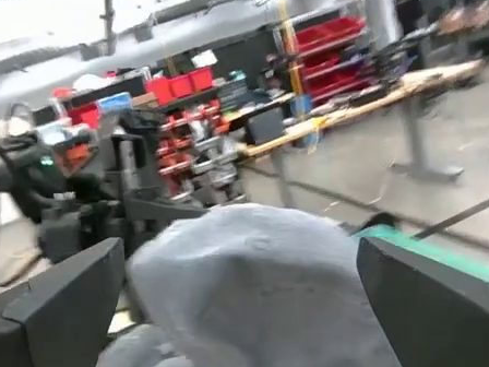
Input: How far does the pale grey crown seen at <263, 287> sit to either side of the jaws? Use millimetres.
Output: right: 18
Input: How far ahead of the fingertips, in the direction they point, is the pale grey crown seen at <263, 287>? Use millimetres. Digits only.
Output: 47
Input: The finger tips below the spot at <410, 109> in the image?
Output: yes
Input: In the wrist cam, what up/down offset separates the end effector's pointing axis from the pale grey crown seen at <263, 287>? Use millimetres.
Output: down: 47
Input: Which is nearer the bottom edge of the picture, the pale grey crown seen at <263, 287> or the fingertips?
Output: the pale grey crown seen at <263, 287>
